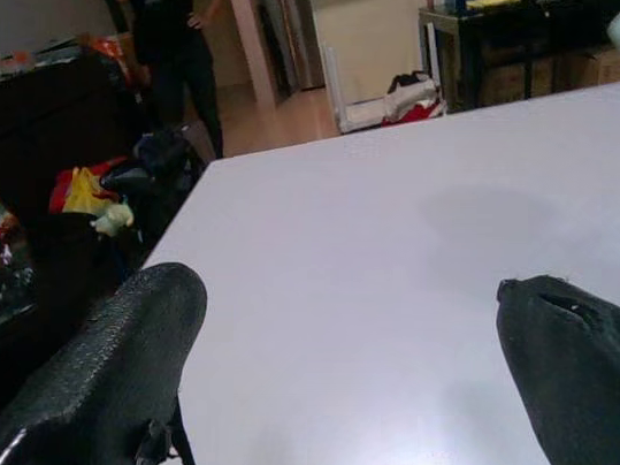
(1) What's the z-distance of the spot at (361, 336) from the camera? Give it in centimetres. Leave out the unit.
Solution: 30
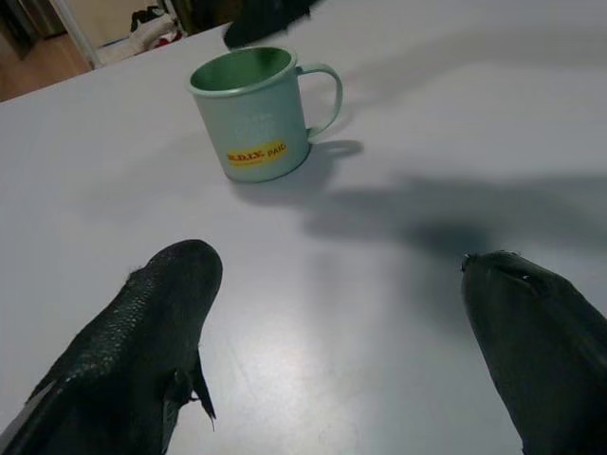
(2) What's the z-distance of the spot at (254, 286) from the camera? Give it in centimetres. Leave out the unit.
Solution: 24
